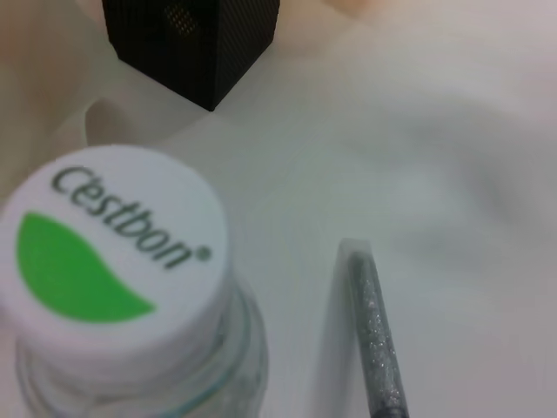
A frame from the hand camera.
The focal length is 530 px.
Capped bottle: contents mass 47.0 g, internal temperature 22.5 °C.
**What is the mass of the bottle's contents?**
47.0 g

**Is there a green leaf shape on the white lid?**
Yes, the white lid has a green leaf shape on it.

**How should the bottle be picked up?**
Grip it around its sides, just firmly enough to lift it without squeezing hard, and keep it upright.

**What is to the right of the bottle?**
A thin grey sparkly stick-like object

**depth of the spot at pixel <407, 306>
Answer in centimeters.**
26.1 cm

**How far does the spot at pixel <466, 353> lie from the point of view of this shot? Answer in centimeters.**
25.4 cm

